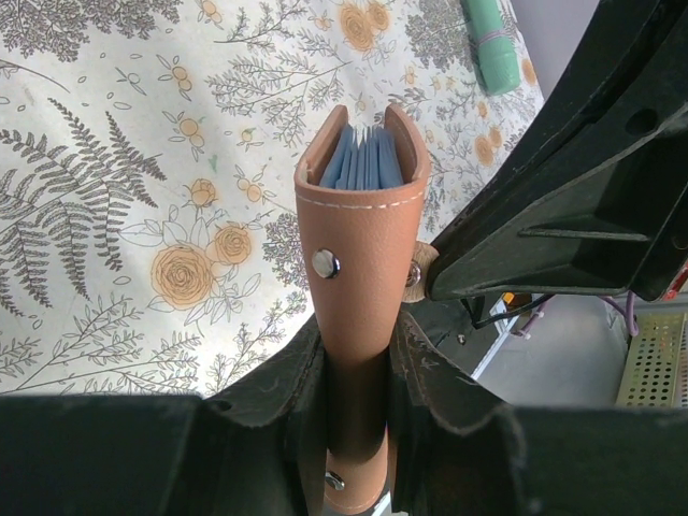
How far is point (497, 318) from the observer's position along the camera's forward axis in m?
0.508

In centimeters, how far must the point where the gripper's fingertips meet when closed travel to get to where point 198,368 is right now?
18.1

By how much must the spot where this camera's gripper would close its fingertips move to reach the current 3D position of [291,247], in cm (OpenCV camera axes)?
(-4.5, -2.8, 20.4)

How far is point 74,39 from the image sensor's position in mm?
272

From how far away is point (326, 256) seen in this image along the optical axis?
0.095 metres

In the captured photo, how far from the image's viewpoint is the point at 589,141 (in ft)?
0.439

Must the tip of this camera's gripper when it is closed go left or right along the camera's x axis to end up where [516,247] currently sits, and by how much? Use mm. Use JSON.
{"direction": "right", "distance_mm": 51}

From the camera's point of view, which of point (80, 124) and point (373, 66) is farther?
point (373, 66)

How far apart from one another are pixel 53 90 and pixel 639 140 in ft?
0.934

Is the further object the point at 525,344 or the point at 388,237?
the point at 525,344

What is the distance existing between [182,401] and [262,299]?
0.300 m

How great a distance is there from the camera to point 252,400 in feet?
0.249

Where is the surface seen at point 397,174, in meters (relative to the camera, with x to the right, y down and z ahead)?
(0.012, -0.019, 0.104)

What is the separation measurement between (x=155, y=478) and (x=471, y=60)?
0.624 m

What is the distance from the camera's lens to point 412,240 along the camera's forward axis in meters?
0.099

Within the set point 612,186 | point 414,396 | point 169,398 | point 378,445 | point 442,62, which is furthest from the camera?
point 442,62

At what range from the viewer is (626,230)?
15.0cm

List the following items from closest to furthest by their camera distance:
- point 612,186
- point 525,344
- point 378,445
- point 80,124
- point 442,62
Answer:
point 378,445 < point 612,186 < point 80,124 < point 442,62 < point 525,344

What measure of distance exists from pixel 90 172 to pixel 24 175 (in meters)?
0.032

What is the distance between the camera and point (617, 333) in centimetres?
77.7

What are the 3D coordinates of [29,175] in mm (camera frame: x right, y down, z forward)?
(-164, -43, 249)

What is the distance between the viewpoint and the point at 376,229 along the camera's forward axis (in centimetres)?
9.1

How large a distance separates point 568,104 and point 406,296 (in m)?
0.080

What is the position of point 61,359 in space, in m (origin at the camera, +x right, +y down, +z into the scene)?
(-0.147, 0.053, 0.247)

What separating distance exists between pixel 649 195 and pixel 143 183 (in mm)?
264

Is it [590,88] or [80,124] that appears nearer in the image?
[590,88]

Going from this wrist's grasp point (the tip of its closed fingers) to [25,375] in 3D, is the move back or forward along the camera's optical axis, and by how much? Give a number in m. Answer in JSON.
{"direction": "forward", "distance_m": 0.087}
